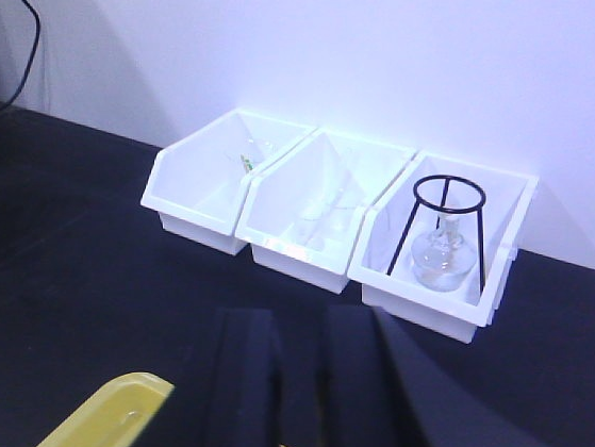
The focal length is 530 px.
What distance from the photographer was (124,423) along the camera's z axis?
0.514 m

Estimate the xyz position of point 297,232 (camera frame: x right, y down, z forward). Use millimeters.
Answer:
(0, 13, 755)

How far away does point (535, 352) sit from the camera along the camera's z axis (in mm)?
582

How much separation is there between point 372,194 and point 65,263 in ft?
1.460

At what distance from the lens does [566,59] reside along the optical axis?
0.592 m

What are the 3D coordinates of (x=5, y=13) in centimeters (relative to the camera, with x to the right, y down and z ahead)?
(-57.7, -41.7, 103.2)

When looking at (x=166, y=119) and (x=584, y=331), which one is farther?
(x=166, y=119)

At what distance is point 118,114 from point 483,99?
27.05 inches

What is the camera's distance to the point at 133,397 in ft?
1.700

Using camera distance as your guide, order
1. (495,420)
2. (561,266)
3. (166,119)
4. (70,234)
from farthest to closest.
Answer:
(166,119) → (70,234) → (561,266) → (495,420)

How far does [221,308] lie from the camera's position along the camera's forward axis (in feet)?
2.108

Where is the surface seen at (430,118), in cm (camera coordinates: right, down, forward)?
(18.0, -14.2, 70.8)

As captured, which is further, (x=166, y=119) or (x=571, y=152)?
(x=166, y=119)

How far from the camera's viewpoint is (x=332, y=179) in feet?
2.671

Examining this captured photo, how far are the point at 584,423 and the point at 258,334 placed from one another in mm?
526

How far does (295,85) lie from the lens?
788 mm

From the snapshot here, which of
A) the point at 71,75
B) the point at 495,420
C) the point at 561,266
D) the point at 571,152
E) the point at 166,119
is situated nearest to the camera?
the point at 495,420

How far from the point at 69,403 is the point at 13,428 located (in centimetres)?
5.2

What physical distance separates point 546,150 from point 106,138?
791 mm

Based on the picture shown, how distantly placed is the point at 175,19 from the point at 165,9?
0.074 ft

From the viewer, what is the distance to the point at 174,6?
0.826 metres

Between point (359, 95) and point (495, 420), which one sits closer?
point (495, 420)

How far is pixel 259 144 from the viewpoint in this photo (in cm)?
86.4
